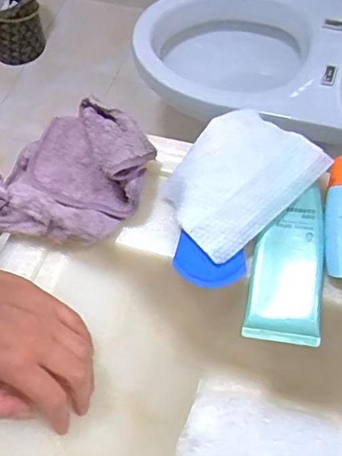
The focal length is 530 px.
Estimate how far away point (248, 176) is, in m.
0.44
